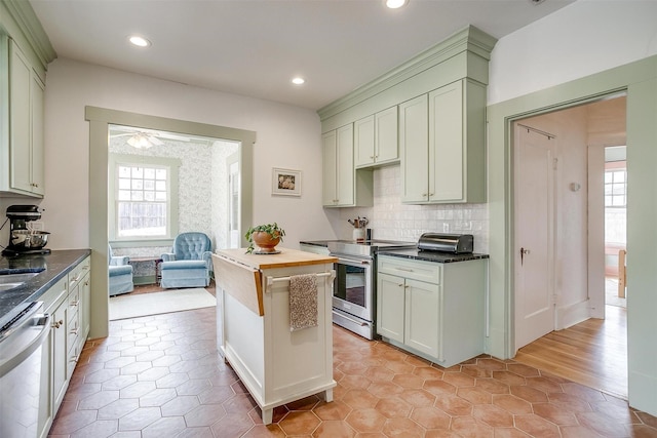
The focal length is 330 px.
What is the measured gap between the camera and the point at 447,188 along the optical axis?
308cm

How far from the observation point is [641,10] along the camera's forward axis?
2.17 m

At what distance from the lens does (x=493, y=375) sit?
264 cm

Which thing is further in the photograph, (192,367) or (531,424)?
(192,367)

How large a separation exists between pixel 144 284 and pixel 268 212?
3.39 meters

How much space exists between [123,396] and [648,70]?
4183mm

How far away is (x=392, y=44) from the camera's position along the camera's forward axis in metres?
3.04

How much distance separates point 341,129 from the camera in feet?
14.9

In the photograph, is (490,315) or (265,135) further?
(265,135)

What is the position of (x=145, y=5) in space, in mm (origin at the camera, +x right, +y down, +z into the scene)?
(-1389, -1619, 2490)

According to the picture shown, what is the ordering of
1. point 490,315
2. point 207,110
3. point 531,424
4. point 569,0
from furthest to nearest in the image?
point 207,110 > point 490,315 > point 569,0 > point 531,424

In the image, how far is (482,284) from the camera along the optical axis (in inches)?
121

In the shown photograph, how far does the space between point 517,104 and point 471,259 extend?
1398 mm

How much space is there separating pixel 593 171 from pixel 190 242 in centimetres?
655

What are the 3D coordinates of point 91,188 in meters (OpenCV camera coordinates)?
(-2.47, -0.32, 3.43)

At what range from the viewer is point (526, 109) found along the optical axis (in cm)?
278

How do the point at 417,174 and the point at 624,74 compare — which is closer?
the point at 624,74

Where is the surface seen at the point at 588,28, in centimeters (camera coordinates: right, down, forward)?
(192, -141, 242)

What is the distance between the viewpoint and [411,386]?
2.50 meters

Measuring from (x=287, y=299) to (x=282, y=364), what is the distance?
42cm

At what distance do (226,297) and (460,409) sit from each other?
199 cm

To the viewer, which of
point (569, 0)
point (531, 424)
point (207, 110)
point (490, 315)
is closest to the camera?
point (531, 424)

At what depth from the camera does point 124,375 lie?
2.63 meters
